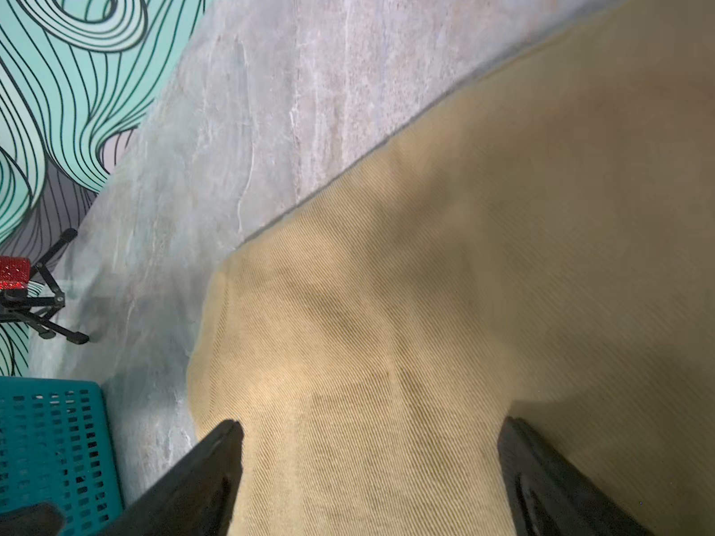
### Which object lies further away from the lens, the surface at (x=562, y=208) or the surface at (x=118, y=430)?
The surface at (x=118, y=430).

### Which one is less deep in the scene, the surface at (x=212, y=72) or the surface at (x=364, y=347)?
The surface at (x=364, y=347).

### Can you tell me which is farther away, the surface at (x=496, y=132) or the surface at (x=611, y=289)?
The surface at (x=496, y=132).

